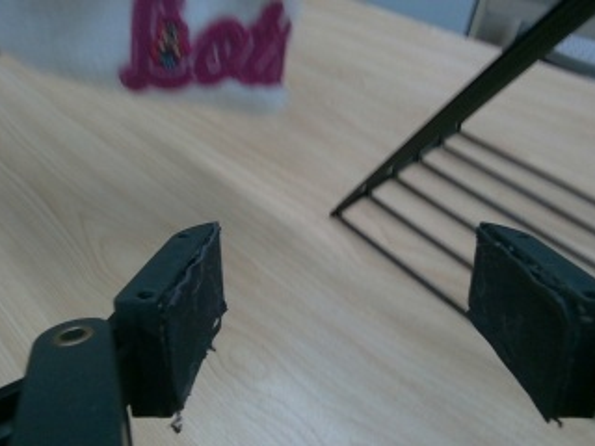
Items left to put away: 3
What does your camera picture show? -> It shows my two dark gripper fingers over a light wood-grain surface, with a black wire rack on the right and part of a white item with lettering at the top.
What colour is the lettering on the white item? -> The lettering is magenta.
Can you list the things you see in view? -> Gripper fingers, black wire rack, white item with lettering, wood-grain surface
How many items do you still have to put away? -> I still have 3 items to put away.
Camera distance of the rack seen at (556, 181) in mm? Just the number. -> 309
